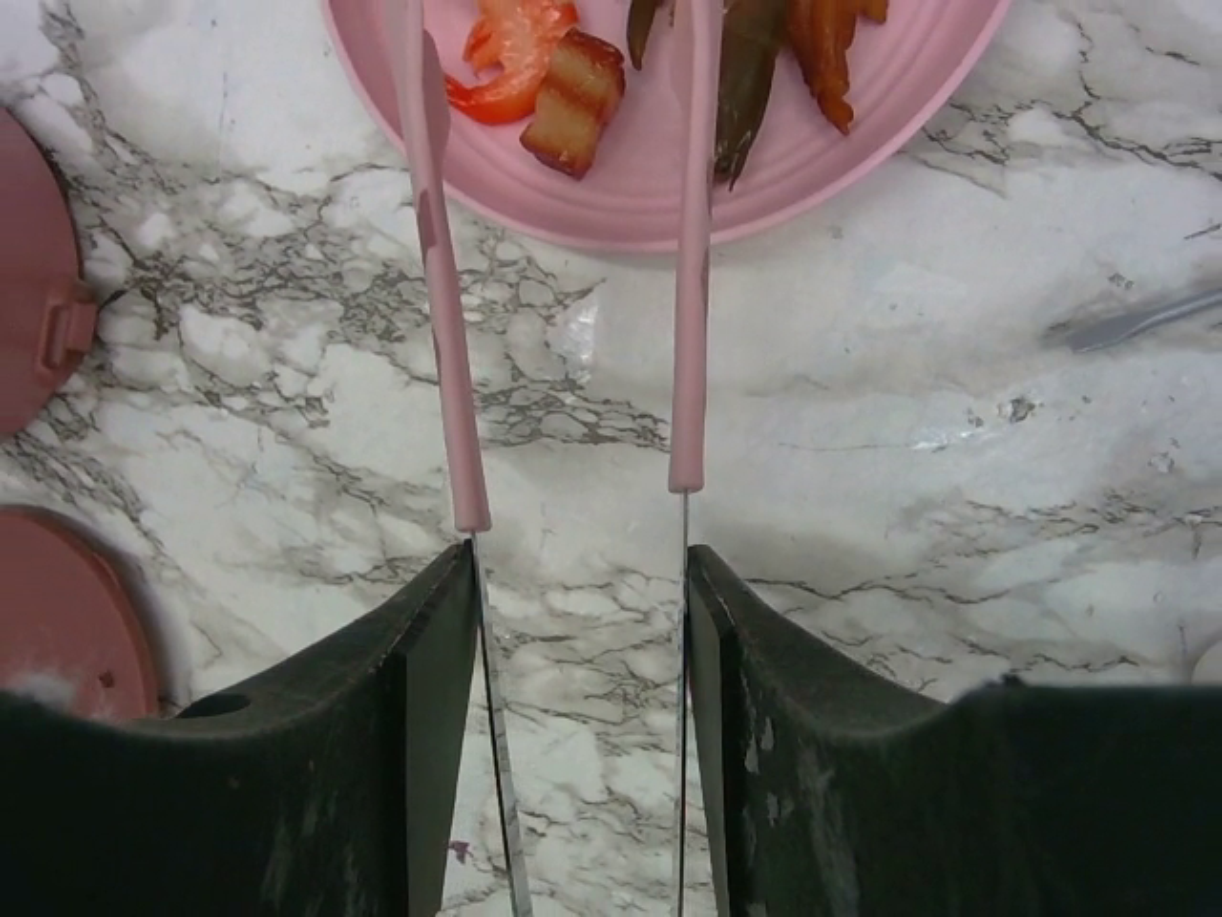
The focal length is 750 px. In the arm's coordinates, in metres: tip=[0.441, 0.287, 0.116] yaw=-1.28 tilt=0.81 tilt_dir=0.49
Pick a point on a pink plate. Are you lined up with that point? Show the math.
Pink plate: at (909, 62)
Where the gripper would land, going straight down: (661, 499)
Gap right in the picture: about 0.072 m
Gap up in the picture: about 0.123 m
Picture right, in the arm's axes = (cos(yaw), sin(yaw)) = (cos(-1.28), sin(-1.28)) = (0.287, -0.958)
Picture up, in the arm's axes = (-sin(yaw), cos(yaw)) = (0.958, 0.287)
Move = gap right * picture right + gap up * picture up = 0.072 * (0.287, -0.958) + 0.123 * (0.958, 0.287) = (0.138, -0.034) m
Goal = tip + move = (0.441, 0.287) + (0.138, -0.034) = (0.579, 0.253) m
Distance to move = sqrt(0.138^2 + (-0.034)^2) = 0.142 m
Lined up (within 0.02 m)? 0.142 >= 0.02, so no
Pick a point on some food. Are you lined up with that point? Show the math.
Food: at (583, 85)
Where the gripper would land, going straight down: (661, 499)
Gap right in the picture: about -0.016 m
Gap up in the picture: about 0.121 m
Picture right, in the arm's axes = (cos(yaw), sin(yaw)) = (cos(-1.28), sin(-1.28)) = (0.287, -0.958)
Picture up, in the arm's axes = (-sin(yaw), cos(yaw)) = (0.958, 0.287)
Move = gap right * picture right + gap up * picture up = -0.016 * (0.287, -0.958) + 0.121 * (0.958, 0.287) = (0.111, 0.050) m
Goal = tip + move = (0.441, 0.287) + (0.111, 0.050) = (0.552, 0.337) m
Distance to move = sqrt(0.111^2 + 0.050^2) = 0.122 m
Lined up (within 0.02 m)? 0.122 >= 0.02, so no
